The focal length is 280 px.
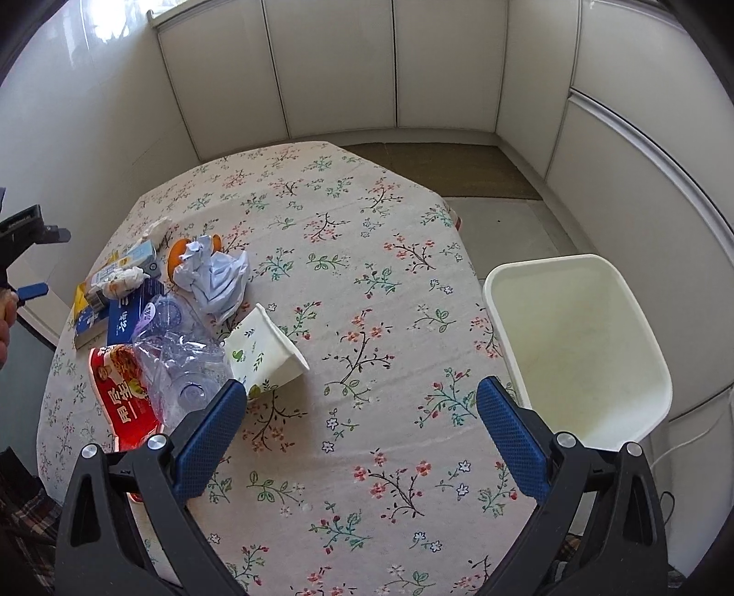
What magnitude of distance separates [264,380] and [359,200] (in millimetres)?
261

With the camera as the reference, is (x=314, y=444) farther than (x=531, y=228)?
No

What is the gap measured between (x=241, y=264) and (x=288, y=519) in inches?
8.58

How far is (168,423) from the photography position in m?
0.153

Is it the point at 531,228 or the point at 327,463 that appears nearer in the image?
the point at 327,463

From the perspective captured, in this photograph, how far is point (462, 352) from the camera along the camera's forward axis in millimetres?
218

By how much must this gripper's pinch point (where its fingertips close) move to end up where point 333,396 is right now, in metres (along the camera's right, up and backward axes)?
(-0.022, -0.035, -0.080)

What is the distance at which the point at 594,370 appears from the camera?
0.984ft

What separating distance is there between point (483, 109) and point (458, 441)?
3.653 ft

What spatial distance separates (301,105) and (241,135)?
26.2cm

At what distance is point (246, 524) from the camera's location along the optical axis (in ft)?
0.495

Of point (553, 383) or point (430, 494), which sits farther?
point (553, 383)

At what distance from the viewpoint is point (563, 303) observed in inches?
12.05

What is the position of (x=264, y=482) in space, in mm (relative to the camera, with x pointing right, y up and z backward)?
(-73, -134, -171)

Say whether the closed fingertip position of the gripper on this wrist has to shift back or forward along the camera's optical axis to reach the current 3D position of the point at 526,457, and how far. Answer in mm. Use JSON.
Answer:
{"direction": "back", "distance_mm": 65}

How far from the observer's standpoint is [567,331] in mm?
346

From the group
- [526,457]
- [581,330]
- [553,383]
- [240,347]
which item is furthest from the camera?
[553,383]

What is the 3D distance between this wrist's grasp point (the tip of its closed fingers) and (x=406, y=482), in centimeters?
10.2

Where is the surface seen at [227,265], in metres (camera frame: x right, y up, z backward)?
(-0.127, 0.036, -0.246)

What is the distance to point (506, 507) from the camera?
0.145m

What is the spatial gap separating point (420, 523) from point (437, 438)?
6.6cm

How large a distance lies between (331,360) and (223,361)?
88mm

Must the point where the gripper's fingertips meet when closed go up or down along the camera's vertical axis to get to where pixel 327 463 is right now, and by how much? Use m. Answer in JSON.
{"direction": "down", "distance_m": 0.079}

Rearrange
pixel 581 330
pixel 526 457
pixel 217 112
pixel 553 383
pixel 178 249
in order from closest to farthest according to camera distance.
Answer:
1. pixel 526 457
2. pixel 178 249
3. pixel 581 330
4. pixel 553 383
5. pixel 217 112

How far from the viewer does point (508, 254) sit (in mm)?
626

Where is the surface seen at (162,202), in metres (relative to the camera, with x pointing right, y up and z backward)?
(-0.372, 0.189, -0.408)

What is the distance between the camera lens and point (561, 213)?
656mm
